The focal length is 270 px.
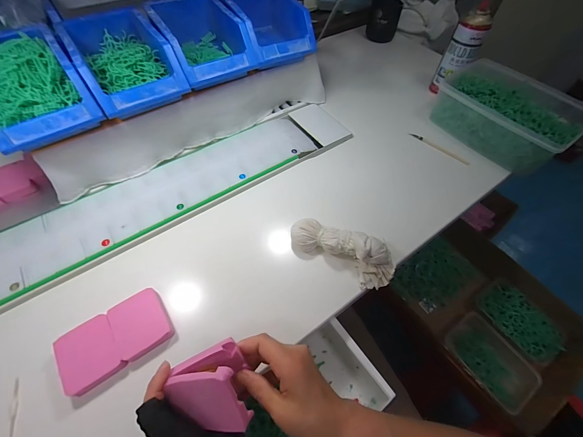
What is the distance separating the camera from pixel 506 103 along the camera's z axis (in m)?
0.531

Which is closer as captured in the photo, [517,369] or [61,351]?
[61,351]

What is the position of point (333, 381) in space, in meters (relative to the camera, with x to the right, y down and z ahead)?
(0.065, 0.248, 0.421)

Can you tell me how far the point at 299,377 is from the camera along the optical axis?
10.17 inches

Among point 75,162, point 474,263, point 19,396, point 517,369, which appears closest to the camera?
point 19,396

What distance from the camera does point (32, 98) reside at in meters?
0.361

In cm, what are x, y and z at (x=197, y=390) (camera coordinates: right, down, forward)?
(-8.3, 15.2, 24.9)

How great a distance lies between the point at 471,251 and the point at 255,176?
1.868 feet

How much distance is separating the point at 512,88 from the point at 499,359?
1.919 ft

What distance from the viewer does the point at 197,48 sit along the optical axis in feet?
1.732

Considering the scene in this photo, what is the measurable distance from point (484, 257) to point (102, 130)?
32.40 inches

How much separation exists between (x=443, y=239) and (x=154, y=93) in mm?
715

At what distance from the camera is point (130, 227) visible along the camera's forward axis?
431mm

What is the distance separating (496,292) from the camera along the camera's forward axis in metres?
0.627

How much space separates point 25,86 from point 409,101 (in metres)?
0.685

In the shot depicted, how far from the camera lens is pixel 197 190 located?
47.6 centimetres

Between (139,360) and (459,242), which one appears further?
(459,242)

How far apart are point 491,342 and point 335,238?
0.469 meters

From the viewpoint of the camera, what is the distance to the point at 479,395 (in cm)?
48.7

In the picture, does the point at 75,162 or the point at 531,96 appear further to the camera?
the point at 531,96

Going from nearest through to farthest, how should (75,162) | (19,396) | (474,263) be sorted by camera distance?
(19,396) < (75,162) < (474,263)

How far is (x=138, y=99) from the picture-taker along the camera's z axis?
0.398 meters

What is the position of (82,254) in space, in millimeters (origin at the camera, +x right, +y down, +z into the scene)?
(-303, 52, 410)
